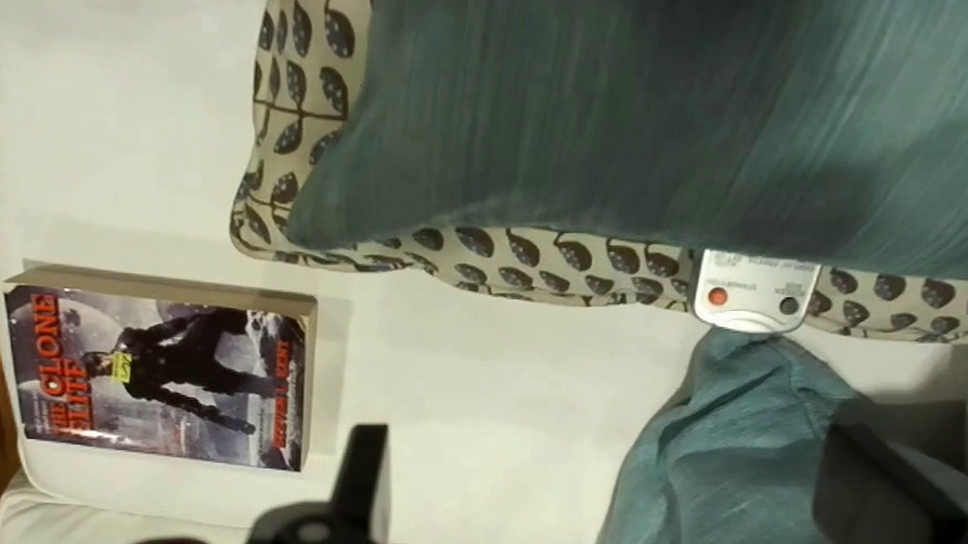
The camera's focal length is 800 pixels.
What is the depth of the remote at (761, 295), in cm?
31.6
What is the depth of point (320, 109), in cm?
32.1
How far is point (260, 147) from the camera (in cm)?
34.7
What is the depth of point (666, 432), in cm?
50.1
